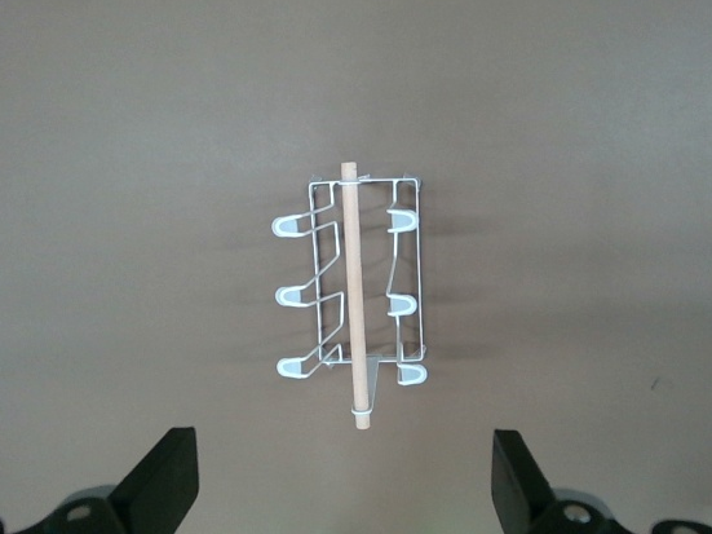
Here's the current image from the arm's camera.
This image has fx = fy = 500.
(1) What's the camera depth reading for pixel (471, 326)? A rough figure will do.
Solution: That's 63 cm.
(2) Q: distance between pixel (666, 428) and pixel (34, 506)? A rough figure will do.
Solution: 88 cm or so.
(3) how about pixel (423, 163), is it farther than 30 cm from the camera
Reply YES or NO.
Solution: YES
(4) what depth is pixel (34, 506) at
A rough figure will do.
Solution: It's roughly 73 cm from the lens.
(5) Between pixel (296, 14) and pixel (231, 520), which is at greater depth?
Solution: Pixel (231, 520) sits farther back.
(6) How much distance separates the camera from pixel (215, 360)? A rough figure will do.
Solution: I'd estimate 67 cm.
